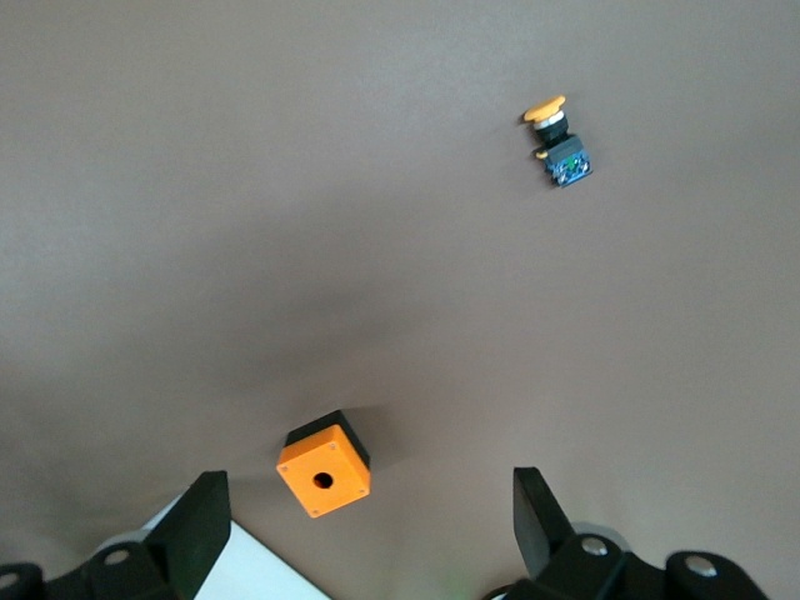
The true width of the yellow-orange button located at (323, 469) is 80 millimetres.
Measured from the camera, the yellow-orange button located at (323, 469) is 507 millimetres away.
